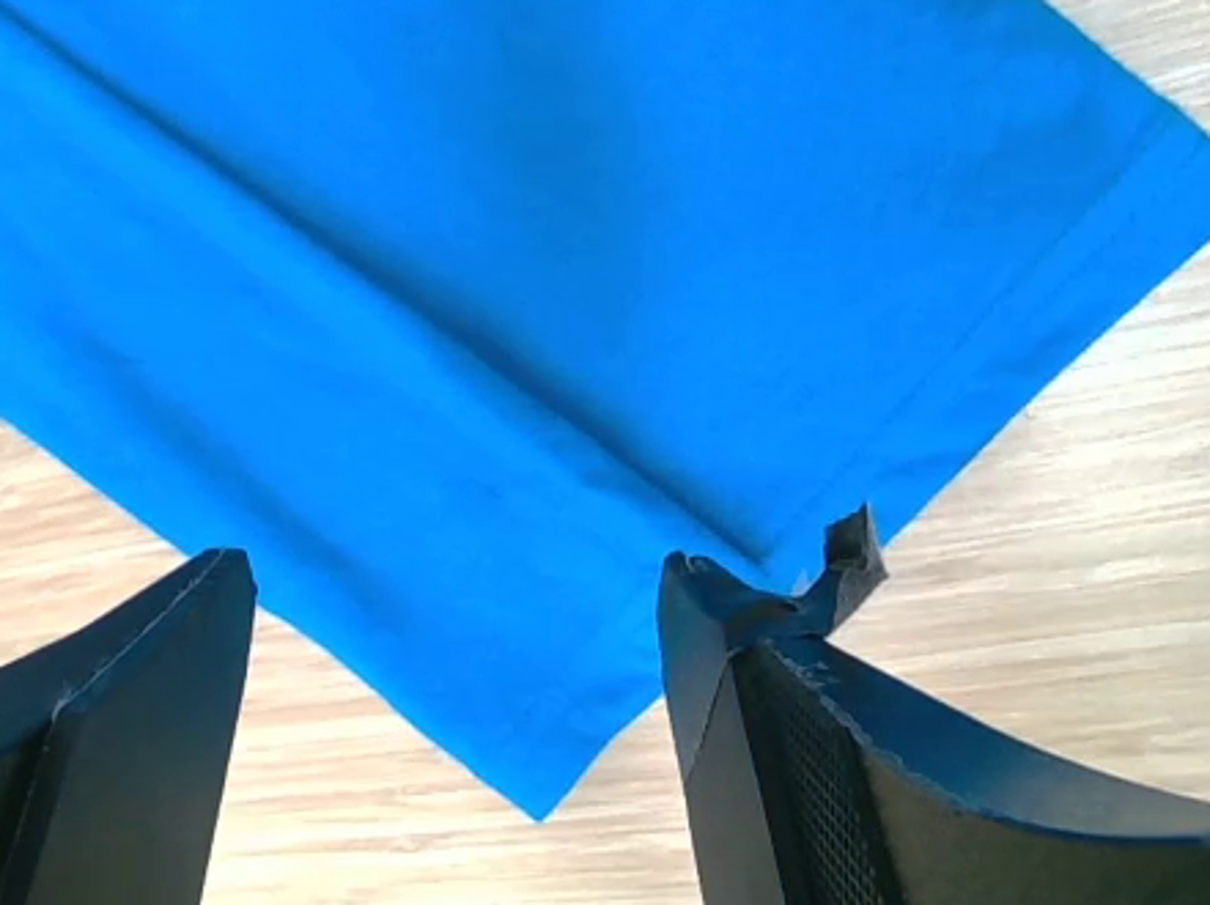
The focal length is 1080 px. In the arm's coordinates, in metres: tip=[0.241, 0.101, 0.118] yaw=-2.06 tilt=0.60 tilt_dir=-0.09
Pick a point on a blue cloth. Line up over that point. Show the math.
Blue cloth: pixel (476, 201)
Spot straight below the gripper: (578, 382)
Error right in the image ≈ -0.024 m
Error up in the image ≈ 0.039 m
Image right, in the arm's axes = (cos(yaw), sin(yaw)) = (cos(-2.06), sin(-2.06)) = (-0.470, -0.883)
Image up, in the arm's axes = (-sin(yaw), cos(yaw)) = (0.883, -0.470)
Move = error right × image right + error up × image up = -0.024 × (-0.470, -0.883) + 0.039 × (0.883, -0.470) = (0.046, 0.003) m
New position = tip + move = (0.241, 0.101) + (0.046, 0.003) = (0.287, 0.104) m
Length of the move = √(0.046² + 0.003²) = 0.046 m
Lined up to begin with (within 0.02 m)? 0.046 ≥ 0.02, so no
